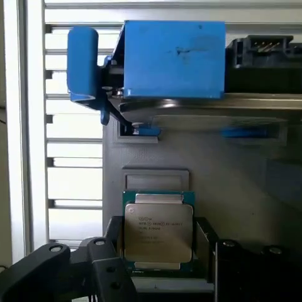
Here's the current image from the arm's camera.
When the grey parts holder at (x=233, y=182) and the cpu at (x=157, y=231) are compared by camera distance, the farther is the grey parts holder.
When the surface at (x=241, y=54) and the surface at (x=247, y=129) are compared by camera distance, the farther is the surface at (x=247, y=129).
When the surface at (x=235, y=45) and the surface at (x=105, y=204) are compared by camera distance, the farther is the surface at (x=105, y=204).
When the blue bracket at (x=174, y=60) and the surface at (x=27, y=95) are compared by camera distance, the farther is the surface at (x=27, y=95).
